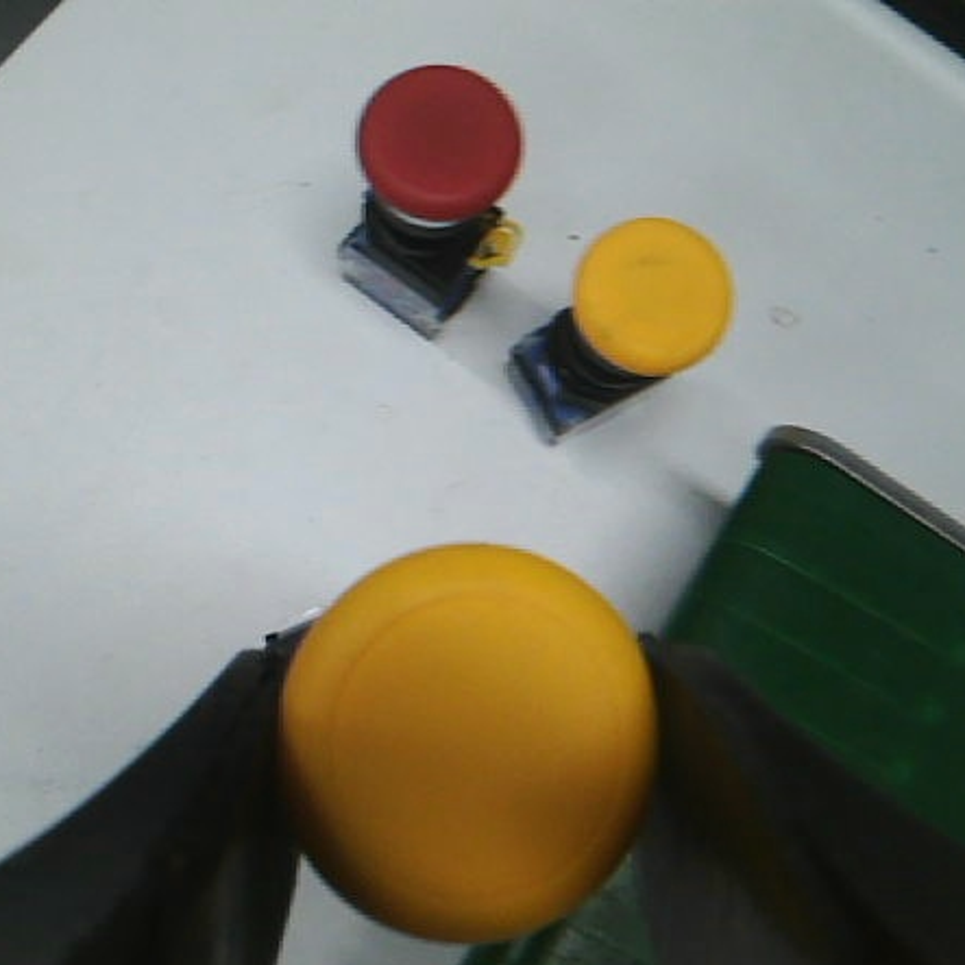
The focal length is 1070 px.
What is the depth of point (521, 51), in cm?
33.9
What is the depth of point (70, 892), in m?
0.071
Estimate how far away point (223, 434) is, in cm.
29.9
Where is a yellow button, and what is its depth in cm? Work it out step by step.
Pixel: (469, 706)
Edge pixels: (468, 545), (468, 939)
Span in the image = 939 - 545 = 394 px
Physical span ≈ 3.9 cm
Depth = focal length · physical span / span in the image = 1070 · 3.9 / 394 = 10.6 cm
